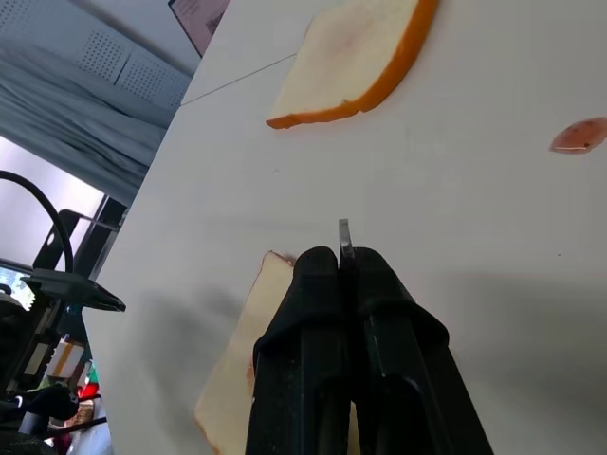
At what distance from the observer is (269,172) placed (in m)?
0.300

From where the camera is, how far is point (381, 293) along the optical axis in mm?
69

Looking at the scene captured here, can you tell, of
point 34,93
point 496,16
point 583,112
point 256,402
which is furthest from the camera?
point 34,93

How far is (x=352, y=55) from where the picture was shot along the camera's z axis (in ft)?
0.838

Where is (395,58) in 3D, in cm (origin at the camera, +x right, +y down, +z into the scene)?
(5.7, -10.0, 21.9)

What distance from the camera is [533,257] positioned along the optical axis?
5.10 inches

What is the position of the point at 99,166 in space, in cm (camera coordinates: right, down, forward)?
(-75.5, -23.0, 138.9)

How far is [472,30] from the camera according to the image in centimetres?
19.4

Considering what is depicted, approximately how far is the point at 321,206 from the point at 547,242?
128 millimetres

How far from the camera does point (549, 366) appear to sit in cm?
11.4

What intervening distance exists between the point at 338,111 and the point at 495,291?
15.9 centimetres

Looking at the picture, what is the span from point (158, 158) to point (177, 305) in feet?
1.211

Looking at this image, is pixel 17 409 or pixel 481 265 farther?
pixel 17 409

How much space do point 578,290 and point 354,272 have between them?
0.084m

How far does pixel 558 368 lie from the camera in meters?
0.112

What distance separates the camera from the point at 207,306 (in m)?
0.294

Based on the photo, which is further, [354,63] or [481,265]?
[354,63]

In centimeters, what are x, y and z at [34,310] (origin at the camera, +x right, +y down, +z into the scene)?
(-16.8, 5.3, 23.2)

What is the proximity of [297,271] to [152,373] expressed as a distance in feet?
0.969

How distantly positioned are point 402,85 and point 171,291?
0.276m

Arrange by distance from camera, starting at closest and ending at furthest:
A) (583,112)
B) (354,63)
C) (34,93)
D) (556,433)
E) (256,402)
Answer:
(256,402) → (556,433) → (583,112) → (354,63) → (34,93)

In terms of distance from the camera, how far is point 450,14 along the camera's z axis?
0.696ft

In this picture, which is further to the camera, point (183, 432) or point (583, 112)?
point (183, 432)
